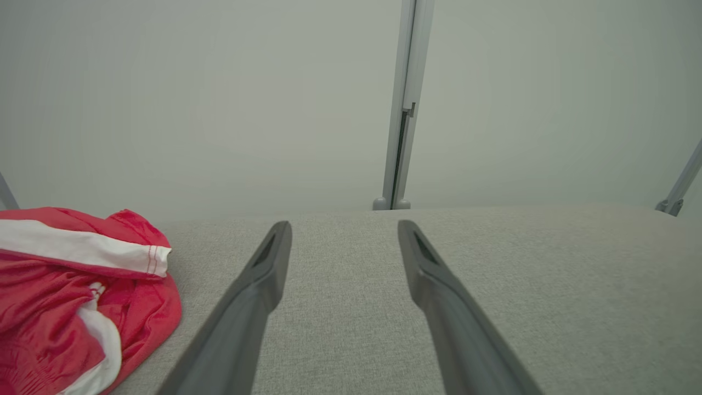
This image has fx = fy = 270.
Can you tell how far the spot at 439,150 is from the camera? 72.7 centimetres.
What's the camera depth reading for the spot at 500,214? 45.3 centimetres.
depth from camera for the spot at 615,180 84.2 centimetres.
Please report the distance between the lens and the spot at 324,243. 35.5 centimetres.
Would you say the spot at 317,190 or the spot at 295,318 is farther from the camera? The spot at 317,190.
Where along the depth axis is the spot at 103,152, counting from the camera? 62.8 centimetres.
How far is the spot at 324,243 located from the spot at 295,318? 12.5 centimetres.
